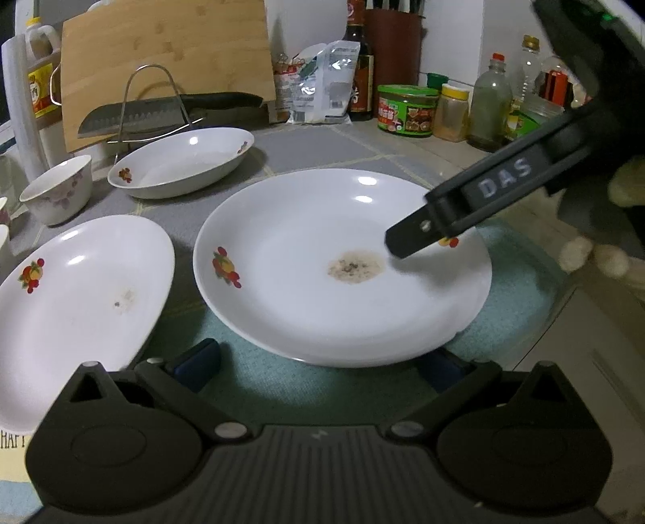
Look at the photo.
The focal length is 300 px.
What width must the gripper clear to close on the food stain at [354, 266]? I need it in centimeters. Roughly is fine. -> 4 cm
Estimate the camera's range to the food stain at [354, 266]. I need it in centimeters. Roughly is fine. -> 19 cm
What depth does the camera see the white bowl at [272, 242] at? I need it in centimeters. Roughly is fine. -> 21 cm
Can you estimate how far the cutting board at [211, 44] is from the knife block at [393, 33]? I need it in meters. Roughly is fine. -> 0.32 m
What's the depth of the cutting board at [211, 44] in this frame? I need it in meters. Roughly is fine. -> 0.35 m
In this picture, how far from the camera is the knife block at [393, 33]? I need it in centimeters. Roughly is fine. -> 41 cm
